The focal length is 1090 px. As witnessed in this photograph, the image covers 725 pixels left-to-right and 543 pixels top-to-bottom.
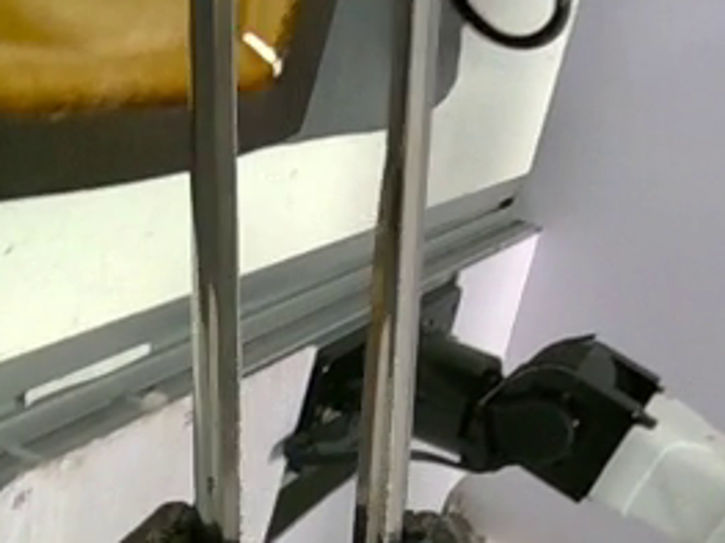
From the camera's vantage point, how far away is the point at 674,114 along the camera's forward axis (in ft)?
2.73

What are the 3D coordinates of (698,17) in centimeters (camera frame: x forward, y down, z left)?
(81.1, -18.0, -24.2)

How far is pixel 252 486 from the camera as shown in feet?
1.74

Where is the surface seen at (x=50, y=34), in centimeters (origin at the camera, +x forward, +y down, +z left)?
(28.8, -6.1, 8.1)

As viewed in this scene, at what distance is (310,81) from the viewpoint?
400 millimetres

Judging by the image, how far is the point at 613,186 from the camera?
86.0 cm

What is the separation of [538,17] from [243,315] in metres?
0.32

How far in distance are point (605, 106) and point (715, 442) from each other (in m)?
0.35

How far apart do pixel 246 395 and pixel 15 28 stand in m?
0.24

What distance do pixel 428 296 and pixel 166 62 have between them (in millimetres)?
373

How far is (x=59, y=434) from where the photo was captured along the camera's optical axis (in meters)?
0.37

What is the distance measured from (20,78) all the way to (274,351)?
0.24 meters

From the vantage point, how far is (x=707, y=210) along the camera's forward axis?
2.748 feet

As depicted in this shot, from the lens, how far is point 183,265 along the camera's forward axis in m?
0.40

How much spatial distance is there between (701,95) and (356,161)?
1.316 ft

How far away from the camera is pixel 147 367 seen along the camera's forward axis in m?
0.41

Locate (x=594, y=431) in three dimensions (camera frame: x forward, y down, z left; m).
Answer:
(0.564, 0.084, -0.121)

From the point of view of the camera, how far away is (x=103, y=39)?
0.31 meters
